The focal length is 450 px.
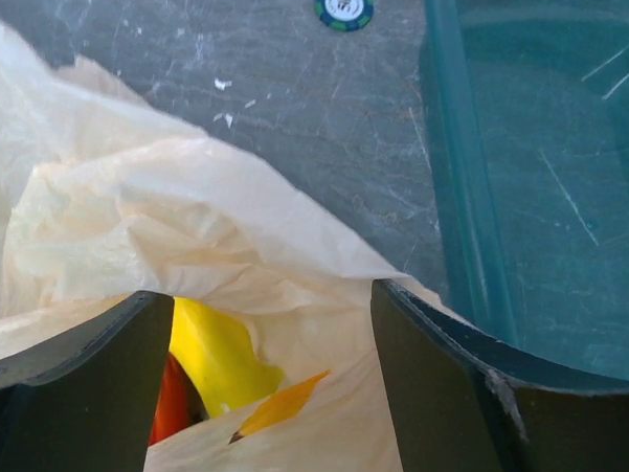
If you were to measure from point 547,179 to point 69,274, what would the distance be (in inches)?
11.30

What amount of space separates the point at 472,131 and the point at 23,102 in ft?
0.885

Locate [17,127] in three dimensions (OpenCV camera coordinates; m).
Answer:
(-0.166, -0.061, 0.237)

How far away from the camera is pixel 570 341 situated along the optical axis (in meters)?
0.276

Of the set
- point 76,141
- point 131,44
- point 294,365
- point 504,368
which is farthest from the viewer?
point 131,44

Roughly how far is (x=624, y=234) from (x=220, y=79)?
273mm

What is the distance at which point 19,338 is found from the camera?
0.199 metres

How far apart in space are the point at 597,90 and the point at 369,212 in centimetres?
18.7

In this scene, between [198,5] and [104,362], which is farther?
[198,5]

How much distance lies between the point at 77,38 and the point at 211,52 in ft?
0.279

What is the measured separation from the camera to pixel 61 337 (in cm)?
9.1

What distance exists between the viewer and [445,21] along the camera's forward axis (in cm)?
31.7

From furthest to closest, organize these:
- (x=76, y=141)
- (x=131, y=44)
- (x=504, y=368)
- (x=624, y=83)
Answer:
(x=624, y=83), (x=131, y=44), (x=76, y=141), (x=504, y=368)

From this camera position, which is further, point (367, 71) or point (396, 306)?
point (367, 71)

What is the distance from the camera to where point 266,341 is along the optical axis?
20.1cm

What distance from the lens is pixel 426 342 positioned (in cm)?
9.9

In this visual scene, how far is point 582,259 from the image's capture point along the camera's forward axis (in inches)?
11.43

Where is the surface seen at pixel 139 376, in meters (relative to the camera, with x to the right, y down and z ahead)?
(-0.043, 0.035, 0.108)

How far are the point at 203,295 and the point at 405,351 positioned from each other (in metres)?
0.108

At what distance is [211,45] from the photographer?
0.938 ft

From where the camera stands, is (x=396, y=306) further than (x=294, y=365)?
No

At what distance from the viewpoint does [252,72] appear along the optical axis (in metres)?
0.286

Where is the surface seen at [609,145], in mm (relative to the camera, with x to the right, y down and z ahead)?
(194, -59, 313)
